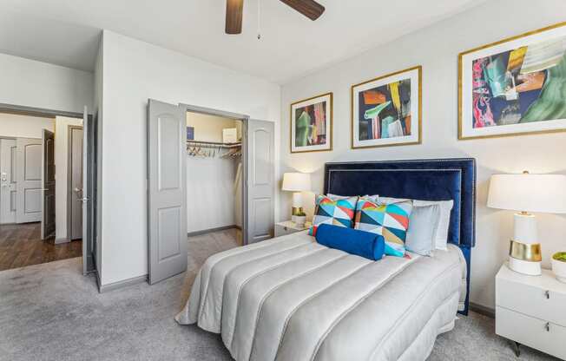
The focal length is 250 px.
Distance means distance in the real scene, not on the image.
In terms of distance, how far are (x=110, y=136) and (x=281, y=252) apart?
2215 millimetres

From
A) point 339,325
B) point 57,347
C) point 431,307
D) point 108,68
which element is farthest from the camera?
point 108,68

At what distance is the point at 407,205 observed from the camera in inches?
85.3

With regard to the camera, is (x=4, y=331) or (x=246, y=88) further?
(x=246, y=88)

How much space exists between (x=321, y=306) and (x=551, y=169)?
2.09 metres

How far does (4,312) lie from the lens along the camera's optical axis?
221 centimetres

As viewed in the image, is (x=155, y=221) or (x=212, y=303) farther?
(x=155, y=221)

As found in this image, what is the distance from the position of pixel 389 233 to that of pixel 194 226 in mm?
3868

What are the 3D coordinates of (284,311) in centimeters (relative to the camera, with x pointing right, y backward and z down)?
(1, -126, 65)

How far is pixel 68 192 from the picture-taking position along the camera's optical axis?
4348 mm

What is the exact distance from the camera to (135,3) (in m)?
2.26

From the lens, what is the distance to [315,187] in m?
3.73

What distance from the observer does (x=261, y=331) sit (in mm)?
1333

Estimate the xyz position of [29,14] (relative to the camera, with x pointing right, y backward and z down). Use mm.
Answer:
(-2387, -2383, -1568)

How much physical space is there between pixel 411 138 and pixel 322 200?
3.79ft

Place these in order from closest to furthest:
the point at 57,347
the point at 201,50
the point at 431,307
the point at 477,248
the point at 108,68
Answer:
the point at 431,307 → the point at 57,347 → the point at 477,248 → the point at 108,68 → the point at 201,50

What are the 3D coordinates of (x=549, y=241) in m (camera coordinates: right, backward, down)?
(2.05, -1.94, 0.47)

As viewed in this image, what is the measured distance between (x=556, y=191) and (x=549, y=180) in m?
0.08

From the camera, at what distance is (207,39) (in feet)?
9.44

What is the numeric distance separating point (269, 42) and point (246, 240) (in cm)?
271

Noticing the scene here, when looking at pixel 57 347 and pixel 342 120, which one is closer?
pixel 57 347

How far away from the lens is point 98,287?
271cm

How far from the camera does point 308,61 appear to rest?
3.41m
